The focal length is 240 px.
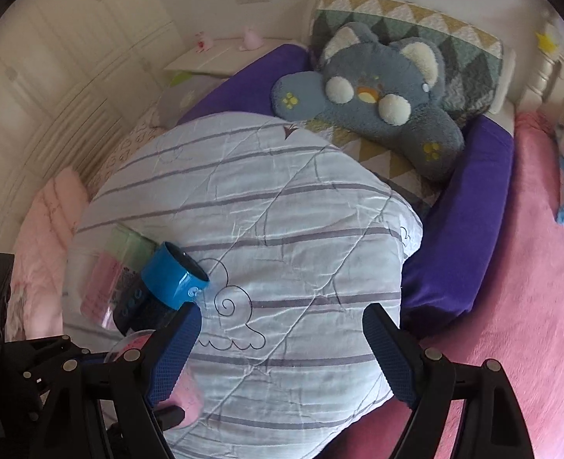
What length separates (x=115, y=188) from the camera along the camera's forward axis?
1.246 ft

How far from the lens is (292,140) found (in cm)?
32.3

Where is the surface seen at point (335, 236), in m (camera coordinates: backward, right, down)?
(-0.250, 0.057, 0.007)

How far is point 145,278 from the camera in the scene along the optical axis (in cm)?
21.0

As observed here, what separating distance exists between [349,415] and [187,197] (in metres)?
0.337

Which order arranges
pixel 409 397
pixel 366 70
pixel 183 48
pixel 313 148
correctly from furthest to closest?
pixel 183 48 → pixel 366 70 → pixel 313 148 → pixel 409 397

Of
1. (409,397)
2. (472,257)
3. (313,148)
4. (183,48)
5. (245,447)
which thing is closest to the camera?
(409,397)

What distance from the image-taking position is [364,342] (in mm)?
202

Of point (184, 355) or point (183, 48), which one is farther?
point (183, 48)

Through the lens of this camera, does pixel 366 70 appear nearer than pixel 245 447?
No

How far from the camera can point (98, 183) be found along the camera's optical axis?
3.837 ft

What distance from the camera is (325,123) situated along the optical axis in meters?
0.772

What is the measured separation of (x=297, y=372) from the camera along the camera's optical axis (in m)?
0.201

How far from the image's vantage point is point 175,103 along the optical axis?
3.411ft

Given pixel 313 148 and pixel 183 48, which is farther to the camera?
pixel 183 48

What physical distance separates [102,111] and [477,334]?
2308mm

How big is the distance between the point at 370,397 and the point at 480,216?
0.399 metres

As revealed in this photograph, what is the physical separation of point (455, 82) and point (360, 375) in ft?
2.569

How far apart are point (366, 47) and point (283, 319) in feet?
2.429

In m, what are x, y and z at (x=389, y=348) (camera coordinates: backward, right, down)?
(-0.082, 0.044, 0.048)

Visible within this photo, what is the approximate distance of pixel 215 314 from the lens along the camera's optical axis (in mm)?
243

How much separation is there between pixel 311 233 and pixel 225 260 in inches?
3.96

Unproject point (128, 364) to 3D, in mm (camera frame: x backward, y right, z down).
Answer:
(-63, -55, 47)
